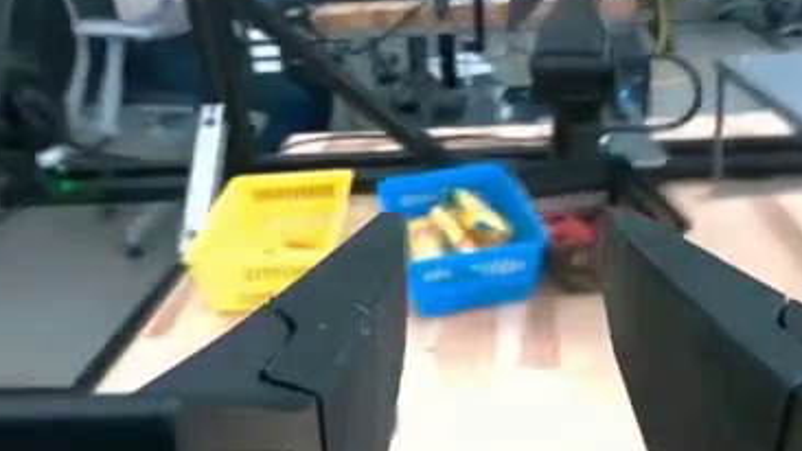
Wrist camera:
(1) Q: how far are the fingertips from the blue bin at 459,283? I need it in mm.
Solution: About 428 mm from the blue bin at 459,283.
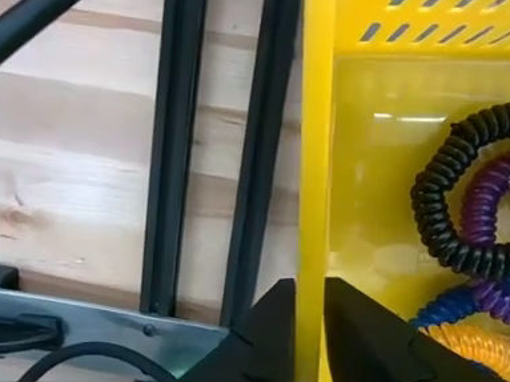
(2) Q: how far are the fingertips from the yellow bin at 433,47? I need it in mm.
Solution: About 147 mm from the yellow bin at 433,47.
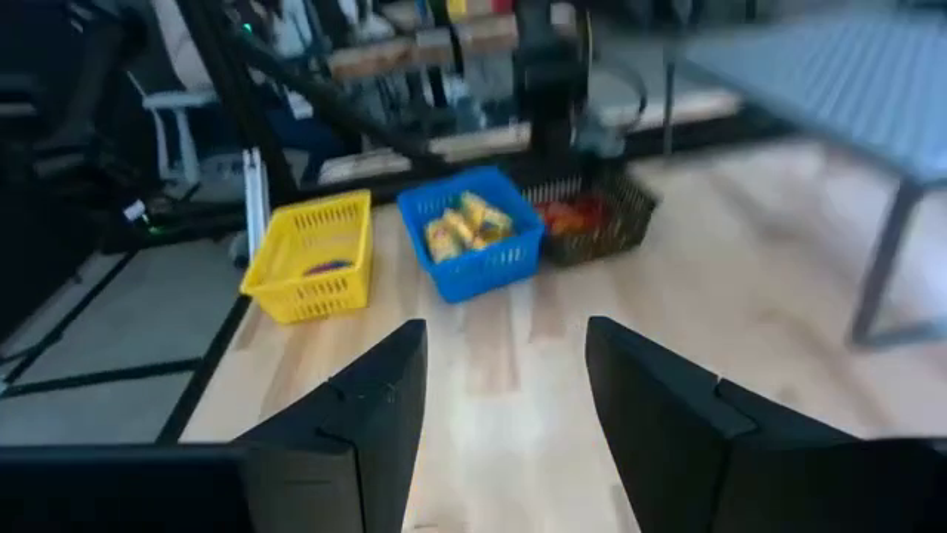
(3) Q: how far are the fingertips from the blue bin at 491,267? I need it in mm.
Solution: About 325 mm from the blue bin at 491,267.
